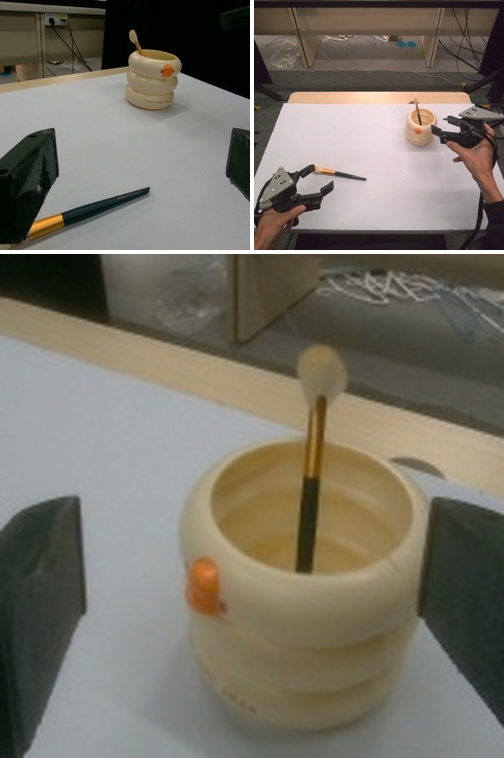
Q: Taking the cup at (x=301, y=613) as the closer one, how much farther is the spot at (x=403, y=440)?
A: 10.4 in
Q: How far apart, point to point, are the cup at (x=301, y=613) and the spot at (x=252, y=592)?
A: 0.7 in
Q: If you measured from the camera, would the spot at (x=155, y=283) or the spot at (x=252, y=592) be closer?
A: the spot at (x=252, y=592)
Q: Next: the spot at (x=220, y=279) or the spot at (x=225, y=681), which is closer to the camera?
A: the spot at (x=225, y=681)
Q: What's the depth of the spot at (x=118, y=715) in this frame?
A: 10.4 in
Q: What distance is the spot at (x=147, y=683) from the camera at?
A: 10.9 in
